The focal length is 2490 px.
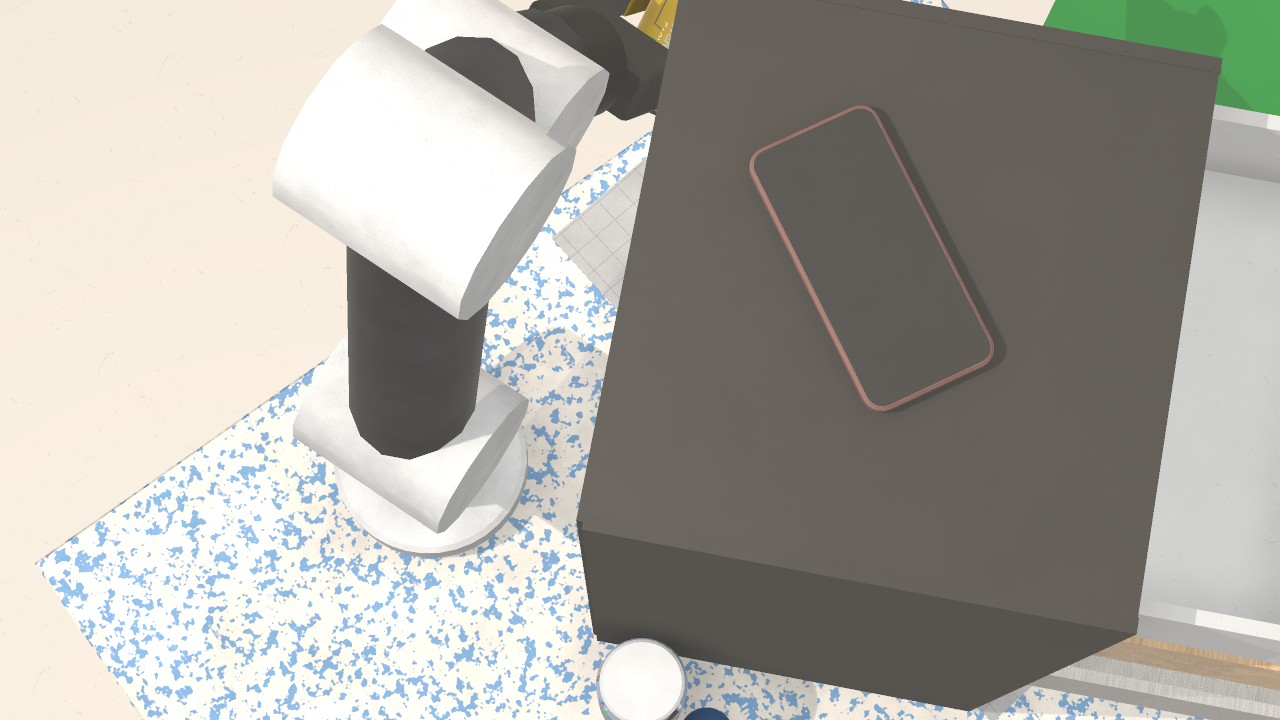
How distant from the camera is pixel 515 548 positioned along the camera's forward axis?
1857 mm

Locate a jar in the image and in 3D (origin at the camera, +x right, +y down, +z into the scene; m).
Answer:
(641, 682), at (0.001, 0.218, 1.686)

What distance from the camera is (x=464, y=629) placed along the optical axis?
1.845m

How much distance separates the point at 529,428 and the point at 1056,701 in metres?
0.441

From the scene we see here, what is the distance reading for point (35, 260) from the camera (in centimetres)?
278.6

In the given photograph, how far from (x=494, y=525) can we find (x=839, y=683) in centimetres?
27.7

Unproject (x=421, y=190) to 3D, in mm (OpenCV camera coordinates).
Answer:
(-110, -85, 1252)

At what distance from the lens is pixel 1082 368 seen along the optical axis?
1.255 meters

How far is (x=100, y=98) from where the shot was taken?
2.824 m

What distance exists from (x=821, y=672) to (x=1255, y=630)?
1.740ft

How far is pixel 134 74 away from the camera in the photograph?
2.830 m

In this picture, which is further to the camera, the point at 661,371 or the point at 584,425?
the point at 584,425

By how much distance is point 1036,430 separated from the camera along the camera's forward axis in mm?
1249

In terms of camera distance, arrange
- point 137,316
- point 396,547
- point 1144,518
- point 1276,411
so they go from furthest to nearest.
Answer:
point 137,316 > point 396,547 > point 1276,411 > point 1144,518

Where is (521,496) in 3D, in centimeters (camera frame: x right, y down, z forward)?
(-8.9, 10.2, 186.0)

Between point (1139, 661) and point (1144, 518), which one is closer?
point (1144, 518)

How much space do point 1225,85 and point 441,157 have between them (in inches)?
50.21

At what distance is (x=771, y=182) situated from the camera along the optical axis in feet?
4.153
